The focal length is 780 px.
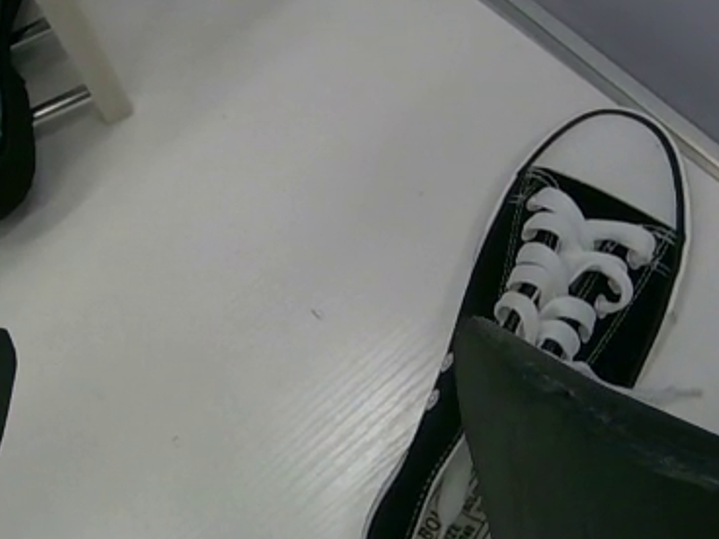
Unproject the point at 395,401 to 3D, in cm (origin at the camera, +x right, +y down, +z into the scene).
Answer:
(1.6, 6.1, 36.9)

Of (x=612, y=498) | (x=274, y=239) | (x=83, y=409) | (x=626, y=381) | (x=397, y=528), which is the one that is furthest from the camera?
(x=274, y=239)

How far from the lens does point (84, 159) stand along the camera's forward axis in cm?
42.0

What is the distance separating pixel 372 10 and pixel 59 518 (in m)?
0.323

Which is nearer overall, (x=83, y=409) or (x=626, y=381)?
(x=626, y=381)

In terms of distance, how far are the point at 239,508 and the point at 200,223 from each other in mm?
146

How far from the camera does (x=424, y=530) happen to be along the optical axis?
0.316m

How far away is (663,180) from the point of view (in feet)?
1.199

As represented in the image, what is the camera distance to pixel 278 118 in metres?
0.427

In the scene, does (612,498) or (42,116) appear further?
(42,116)

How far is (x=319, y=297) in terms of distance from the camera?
0.388 metres

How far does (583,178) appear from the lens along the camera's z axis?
36.4cm

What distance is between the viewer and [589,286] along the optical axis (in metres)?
0.322

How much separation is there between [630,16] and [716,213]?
124mm

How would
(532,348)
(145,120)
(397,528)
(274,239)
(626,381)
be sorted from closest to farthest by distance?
(532,348) → (397,528) → (626,381) → (274,239) → (145,120)

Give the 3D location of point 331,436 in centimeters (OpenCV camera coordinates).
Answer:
(-1.4, 7.7, 36.3)

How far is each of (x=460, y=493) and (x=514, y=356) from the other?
0.703 feet

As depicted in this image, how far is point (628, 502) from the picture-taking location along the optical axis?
84 millimetres

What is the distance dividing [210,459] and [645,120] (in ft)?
0.847

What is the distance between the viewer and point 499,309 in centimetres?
30.4

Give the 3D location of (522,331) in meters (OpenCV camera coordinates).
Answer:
(0.059, 0.022, 0.295)

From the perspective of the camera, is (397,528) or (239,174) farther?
(239,174)

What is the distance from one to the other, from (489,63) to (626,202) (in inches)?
4.88
